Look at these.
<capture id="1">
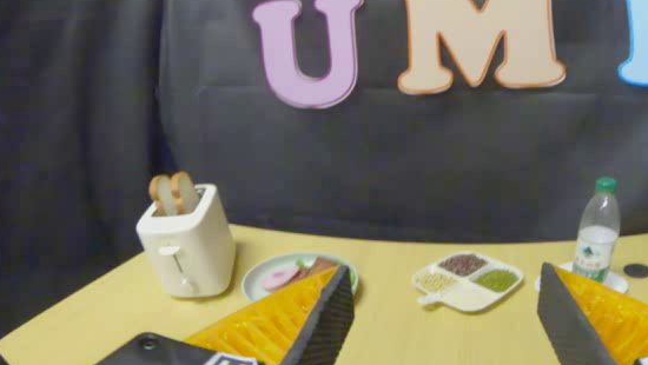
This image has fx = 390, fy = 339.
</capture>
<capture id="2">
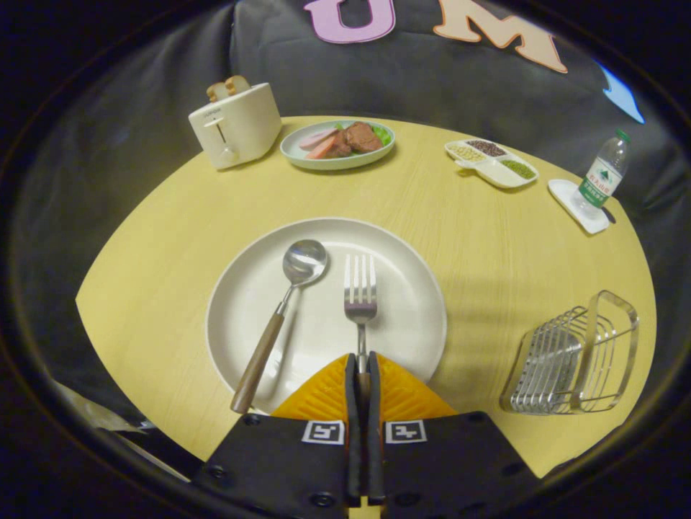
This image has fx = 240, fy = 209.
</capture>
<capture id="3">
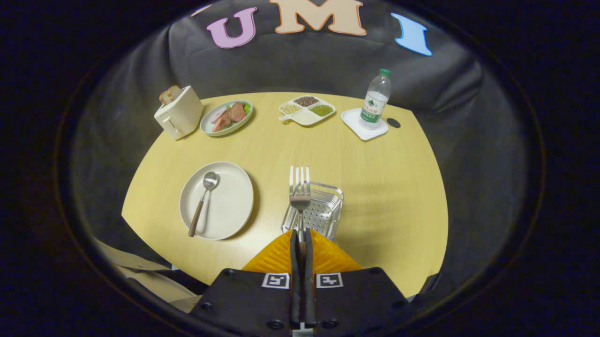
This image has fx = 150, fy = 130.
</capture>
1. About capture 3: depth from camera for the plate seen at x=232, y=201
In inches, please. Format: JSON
{"answer_in": 12.8}
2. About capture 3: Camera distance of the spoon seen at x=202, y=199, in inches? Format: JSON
{"answer_in": 11.9}
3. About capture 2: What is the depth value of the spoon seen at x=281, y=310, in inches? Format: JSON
{"answer_in": 7.5}
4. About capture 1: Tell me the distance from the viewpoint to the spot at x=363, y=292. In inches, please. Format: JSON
{"answer_in": 26.8}
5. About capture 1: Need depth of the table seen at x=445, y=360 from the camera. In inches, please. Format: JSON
{"answer_in": 18.5}
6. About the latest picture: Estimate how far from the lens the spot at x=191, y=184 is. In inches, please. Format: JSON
{"answer_in": 12.9}
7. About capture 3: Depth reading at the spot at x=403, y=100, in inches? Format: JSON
{"answer_in": 20.7}
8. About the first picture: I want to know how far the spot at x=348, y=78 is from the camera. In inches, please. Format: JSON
{"answer_in": 33.8}
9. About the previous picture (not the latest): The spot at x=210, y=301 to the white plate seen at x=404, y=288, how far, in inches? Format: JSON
{"answer_in": 7.3}
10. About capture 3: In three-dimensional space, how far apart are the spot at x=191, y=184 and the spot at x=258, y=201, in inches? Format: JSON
{"answer_in": 7.7}
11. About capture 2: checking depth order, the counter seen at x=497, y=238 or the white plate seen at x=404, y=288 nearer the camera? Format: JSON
{"answer": "white plate"}
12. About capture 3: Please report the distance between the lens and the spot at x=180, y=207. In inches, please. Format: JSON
{"answer_in": 11.0}
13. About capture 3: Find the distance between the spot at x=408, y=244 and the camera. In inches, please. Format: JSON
{"answer_in": 10.4}
